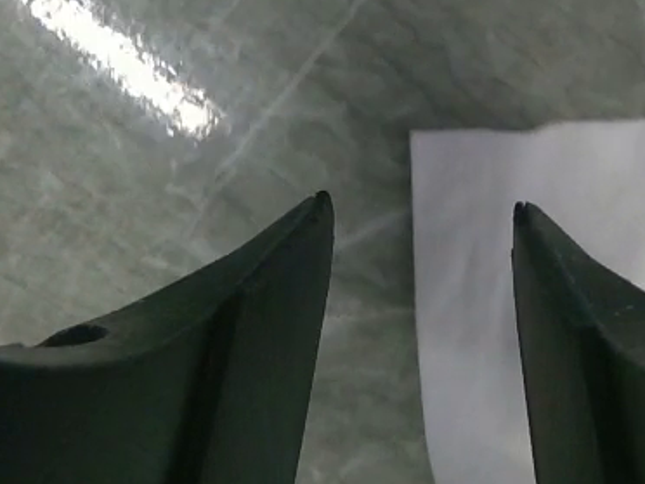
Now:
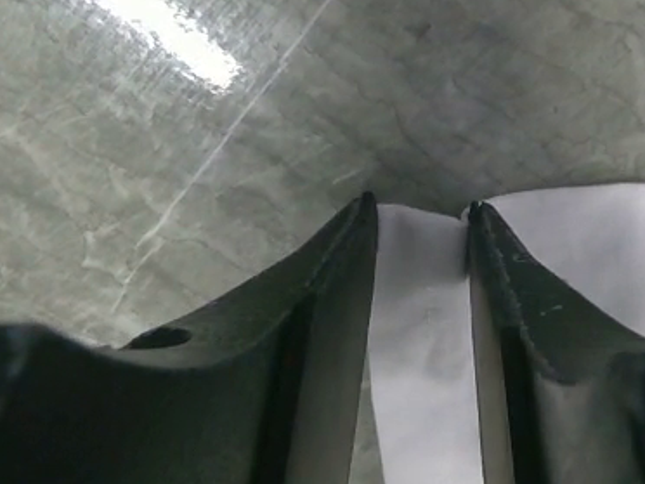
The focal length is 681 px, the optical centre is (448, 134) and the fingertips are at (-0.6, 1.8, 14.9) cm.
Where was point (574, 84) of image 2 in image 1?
[594, 37]
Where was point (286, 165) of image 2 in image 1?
[349, 102]
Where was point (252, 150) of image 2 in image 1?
[322, 87]
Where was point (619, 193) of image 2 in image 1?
[635, 129]
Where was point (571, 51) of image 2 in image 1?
[591, 8]
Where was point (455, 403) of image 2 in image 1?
[487, 321]
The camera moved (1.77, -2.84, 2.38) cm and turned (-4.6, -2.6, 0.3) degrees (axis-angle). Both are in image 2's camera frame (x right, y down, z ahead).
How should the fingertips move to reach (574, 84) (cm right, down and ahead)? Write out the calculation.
In image 1: (594, 37)
Lens distortion: small
With the camera's turn undone = (594, 37) rotated by (4.6, 2.6, -0.3) degrees = (628, -22)
Parallax in y = -22 - 84 = -106 px
Pixels from centre = -22 - 134 = -156 px
Depth = (focal length × move down - pixels from centre × move ahead) / parallax = (681 × (-2.84) - (-156) × 2.38) / (-106) = (-1934.04 - (-371.28)) / (-106) = -1562.76 / (-106) = 14.7 cm
Right of the camera = (x - centre x) × depth / focal length = (574 - 448) × 14.7 / 681 = 2.7 cm
Down from the camera = (y - centre y) × depth / focal length = (84 - 134) × 14.7 / 681 = -1.1 cm
From the fingertips = (right, down, depth) - fingertips = (2.7, -1.1, 14.7) - (-0.6, 1.8, 14.9) = (3.3, -2.9, -0.2) cm
Between the fingers? no
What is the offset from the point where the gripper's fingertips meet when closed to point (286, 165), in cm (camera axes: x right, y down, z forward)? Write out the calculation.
In image 1: (349, 102)
Lens distortion: small
With the camera's turn undone = (349, 102) rotated by (4.6, 2.6, -0.3) degrees = (379, 48)
Parallax in y = 48 - 165 = -117 px
Pixels from centre = 48 - 134 = -86 px
Depth = (focal length × move down - pixels from centre × move ahead) / parallax = (681 × (-2.84) - (-86) × 2.38) / (-117) = (-1934.04 - (-204.68)) / (-117) = -1729.36 / (-117) = 14.8 cm
Right of the camera = (x - centre x) × depth / focal length = (286 - 448) × 14.8 / 681 = -3.5 cm
Down from the camera = (y - centre y) × depth / focal length = (165 - 134) × 14.8 / 681 = 0.7 cm
From the fingertips = (right, down, depth) - fingertips = (-3.5, 0.7, 14.8) - (-0.6, 1.8, 14.9) = (-2.9, -1.1, -0.1) cm
Between the fingers? maybe
